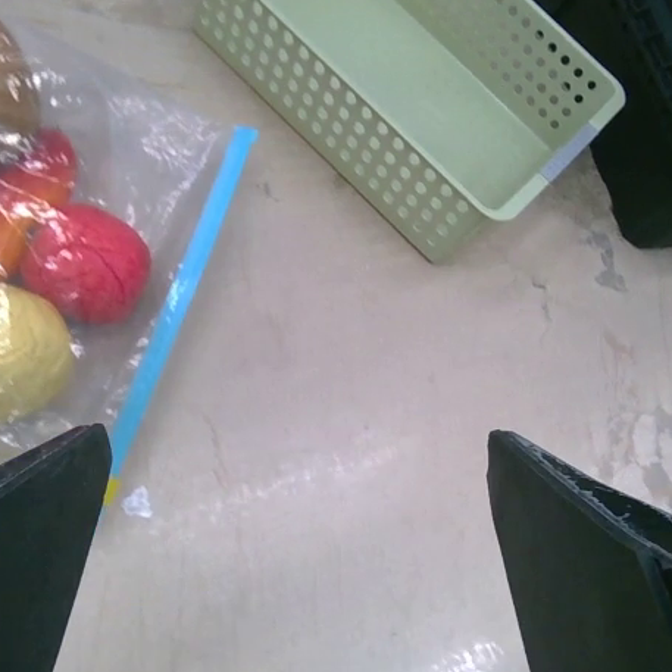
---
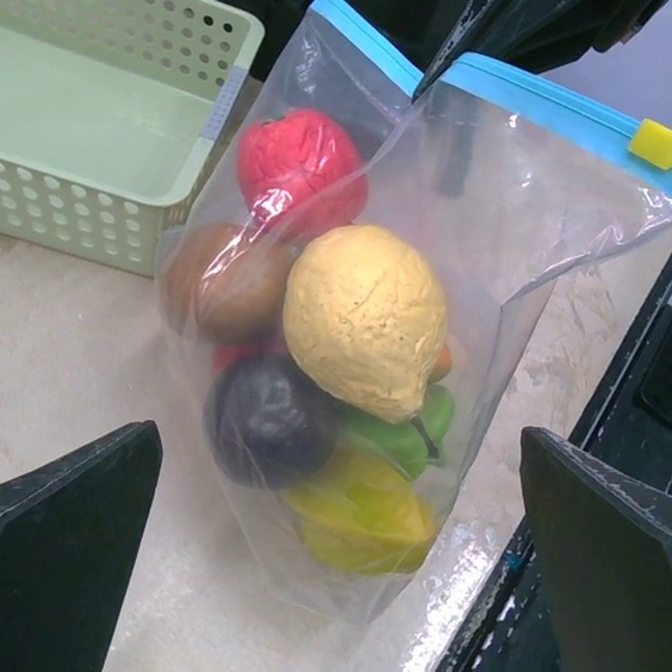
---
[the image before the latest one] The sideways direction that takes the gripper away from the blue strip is right.
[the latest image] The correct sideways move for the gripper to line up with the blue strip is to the right.
